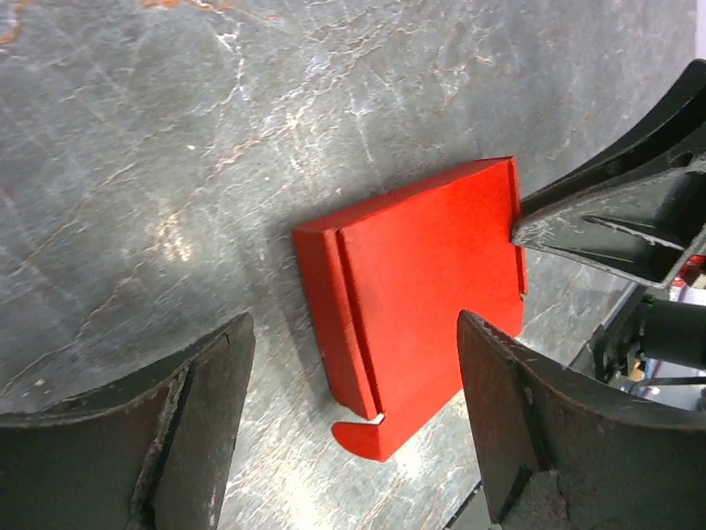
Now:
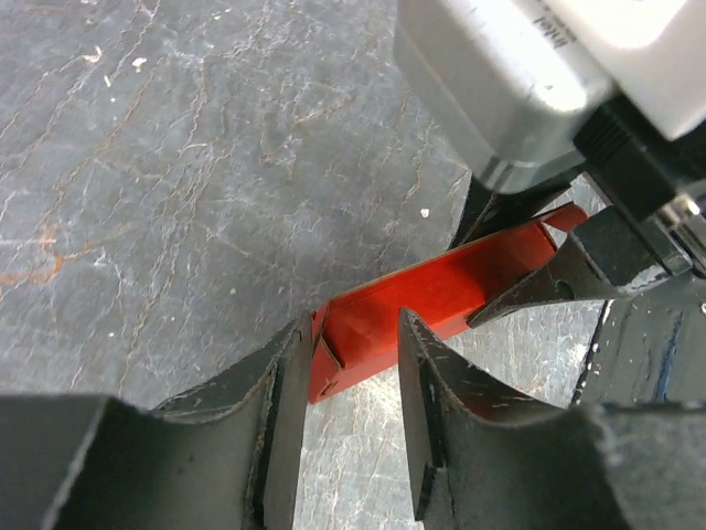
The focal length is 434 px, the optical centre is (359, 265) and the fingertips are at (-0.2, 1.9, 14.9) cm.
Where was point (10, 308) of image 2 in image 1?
[75, 3]
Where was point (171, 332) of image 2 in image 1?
[256, 194]
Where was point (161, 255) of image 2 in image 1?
[295, 91]
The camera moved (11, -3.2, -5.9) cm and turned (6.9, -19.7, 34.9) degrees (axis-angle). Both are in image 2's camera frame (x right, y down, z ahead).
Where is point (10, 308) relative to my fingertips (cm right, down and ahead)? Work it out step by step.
In image 1: (75, 3)
Lens distortion: small
With the camera's turn undone = (75, 3) rotated by (-6.9, 19.7, -34.9) degrees = (193, 229)
Disparity in x = 193 - 10 = 183 px
Pixels from centre = 193 - 359 = -166 px
Depth = (focal length * move right - pixels from centre * move ahead) / disparity = (434 * 11 - (-166) * (-5.9)) / 183 = (4774 - 979.4) / 183 = 3794.6 / 183 = 20.7 cm
Right of the camera ~ -16.9 cm
Down from the camera ~ 2.1 cm
Offset = (right, down, depth) - fingertips = (-16.9, 2.1, 20.7) - (-0.2, 1.9, 14.9) = (-16.7, 0.2, 5.8) cm
Between the fingers? no
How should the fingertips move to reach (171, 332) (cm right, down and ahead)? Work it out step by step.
In image 1: (256, 194)
Lens distortion: small
With the camera's turn undone = (256, 194) rotated by (-6.9, 19.7, -34.9) degrees = (393, 271)
Disparity in x = 393 - 171 = 222 px
Pixels from centre = 393 - 359 = 34 px
Depth = (focal length * move right - pixels from centre * move ahead) / disparity = (434 * 11 - 34 * (-5.9)) / 222 = (4774 - (-200.6)) / 222 = 4974.6 / 222 = 22.4 cm
Right of the camera = (x - centre x) * depth / focal length = (171 - 359) * 22.4 / 434 = -9.7 cm
Down from the camera = (y - centre y) * depth / focal length = (332 - 265) * 22.4 / 434 = 3.5 cm
Offset = (right, down, depth) - fingertips = (-9.7, 3.5, 22.4) - (-0.2, 1.9, 14.9) = (-9.5, 1.6, 7.5) cm
Between the fingers? no
